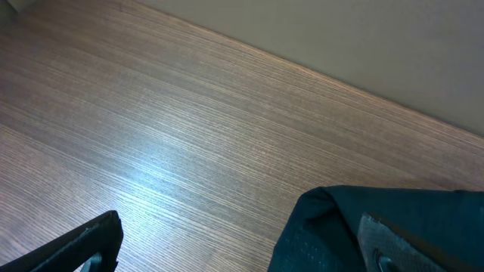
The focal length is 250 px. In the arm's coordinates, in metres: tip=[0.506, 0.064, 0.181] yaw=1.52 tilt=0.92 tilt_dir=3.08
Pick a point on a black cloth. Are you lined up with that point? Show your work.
Black cloth: pixel (441, 214)
Spot straight below the gripper: (235, 245)
Error right in the picture ≈ 0.223 m
Error up in the picture ≈ 0.031 m
Picture right, in the arm's axes = (cos(yaw), sin(yaw)) = (cos(1.52), sin(1.52)) = (0.051, 0.999)
Picture up, in the arm's axes = (-sin(yaw), cos(yaw)) = (-0.999, 0.051)
Move = error right × picture right + error up × picture up = 0.223 × (0.051, 0.999) + 0.031 × (-0.999, 0.051) = (-0.020, 0.224) m
Target = tip + move = (0.506, 0.064) + (-0.020, 0.224) = (0.486, 0.288) m
Length of the move = √((-0.020)² + 0.224²) = 0.225 m
Lined up (within 0.02 m)? 0.225 ≥ 0.02, so no
